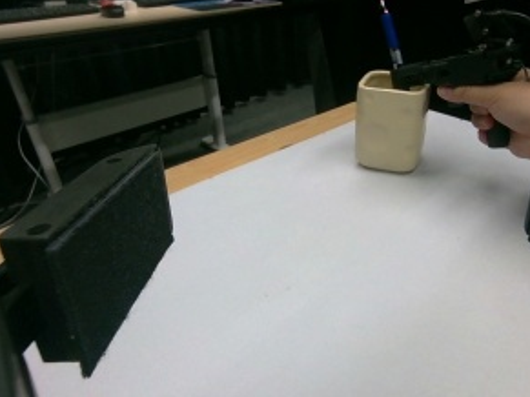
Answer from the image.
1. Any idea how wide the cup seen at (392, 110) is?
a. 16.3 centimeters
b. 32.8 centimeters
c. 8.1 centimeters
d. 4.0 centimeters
c. 8.1 centimeters
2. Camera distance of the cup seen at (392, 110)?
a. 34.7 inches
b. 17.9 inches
b. 17.9 inches
